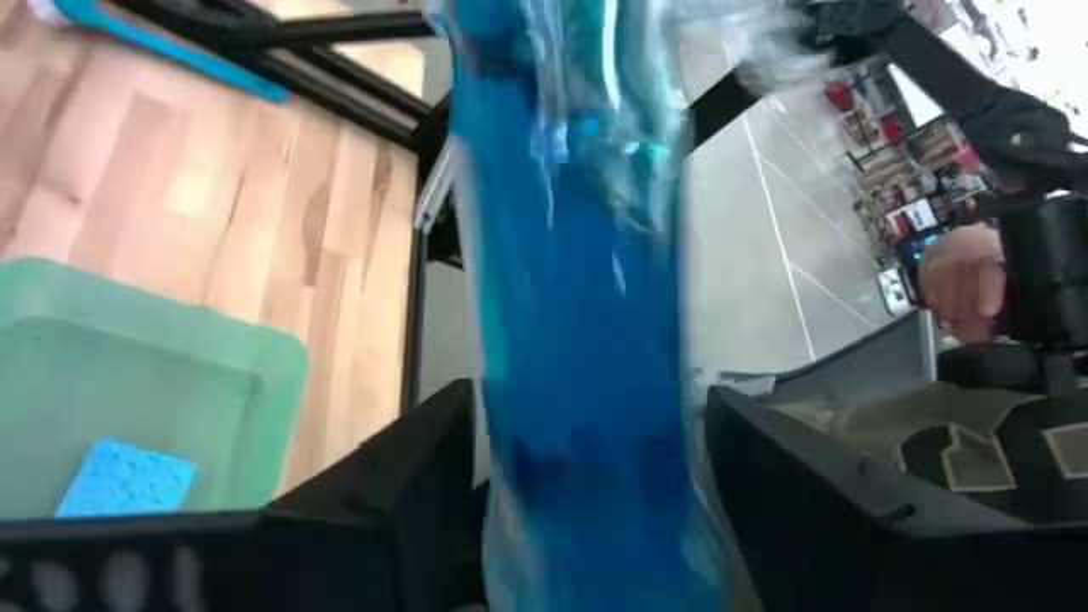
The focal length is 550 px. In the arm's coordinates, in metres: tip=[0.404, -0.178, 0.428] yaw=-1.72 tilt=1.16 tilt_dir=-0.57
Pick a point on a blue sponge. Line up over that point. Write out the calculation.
Blue sponge: pixel (119, 481)
Where the gripper would land: below the image
Offset right in the image ~ -0.036 m
Offset up in the image ~ 0.074 m
Image right, in the arm's axes = (cos(yaw), sin(yaw)) = (cos(-1.72), sin(-1.72)) = (-0.149, -0.989)
Image up, in the arm's axes = (-sin(yaw), cos(yaw)) = (0.989, -0.149)
Move = offset right * image right + offset up * image up = -0.036 * (-0.149, -0.989) + 0.074 * (0.989, -0.149) = (0.079, 0.025) m
Goal = tip + move = (0.404, -0.178) + (0.079, 0.025) = (0.483, -0.153) m
Length of the move = sqrt(0.079**2 + 0.025**2) = 0.083 m
Already lined up (within 0.02 m)? 0.083 >= 0.02, so no
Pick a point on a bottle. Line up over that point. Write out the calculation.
Bottle: pixel (578, 289)
Where the gripper would land: below the image
Offset right in the image ~ -0.026 m
Offset up in the image ~ 0.004 m
Image right, in the arm's axes = (cos(yaw), sin(yaw)) = (cos(-1.72), sin(-1.72)) = (-0.149, -0.989)
Image up, in the arm's axes = (-sin(yaw), cos(yaw)) = (0.989, -0.149)
Move = offset right * image right + offset up * image up = -0.026 * (-0.149, -0.989) + 0.004 * (0.989, -0.149) = (0.008, 0.025) m
Goal = tip + move = (0.404, -0.178) + (0.008, 0.025) = (0.412, -0.153) m
Length of the move = sqrt(0.008**2 + 0.025**2) = 0.026 m
Already lined up (within 0.02 m)? 0.026 >= 0.02, so no
